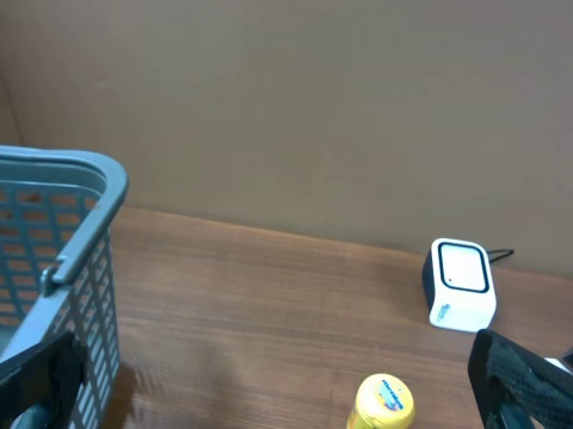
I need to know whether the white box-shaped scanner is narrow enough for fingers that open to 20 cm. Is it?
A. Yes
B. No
A. Yes
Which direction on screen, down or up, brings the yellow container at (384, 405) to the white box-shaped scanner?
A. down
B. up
B. up
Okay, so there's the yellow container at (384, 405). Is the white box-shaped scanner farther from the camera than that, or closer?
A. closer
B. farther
B. farther
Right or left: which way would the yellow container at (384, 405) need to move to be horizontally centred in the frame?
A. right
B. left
B. left
